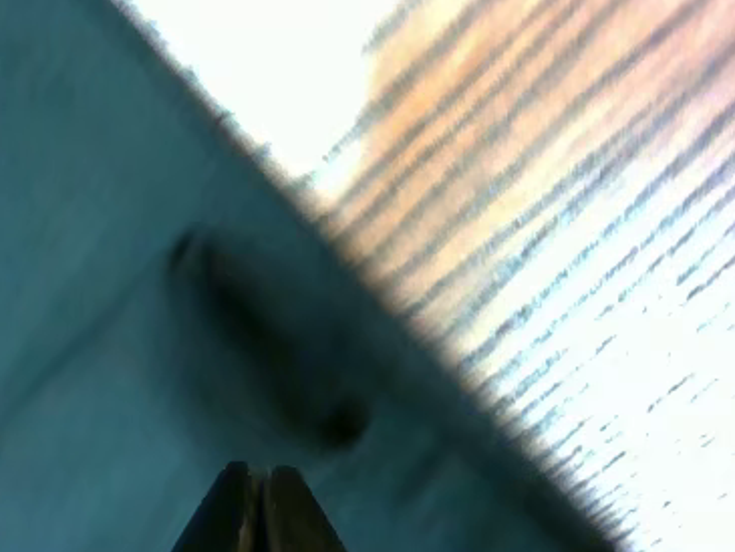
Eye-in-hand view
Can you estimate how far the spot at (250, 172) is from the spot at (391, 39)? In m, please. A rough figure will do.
0.03 m
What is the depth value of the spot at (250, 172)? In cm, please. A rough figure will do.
12 cm
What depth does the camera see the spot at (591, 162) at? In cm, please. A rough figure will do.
11 cm
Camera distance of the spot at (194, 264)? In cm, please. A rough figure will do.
12 cm
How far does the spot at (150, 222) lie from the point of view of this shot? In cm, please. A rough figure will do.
12 cm
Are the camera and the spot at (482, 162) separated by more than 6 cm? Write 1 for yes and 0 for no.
1
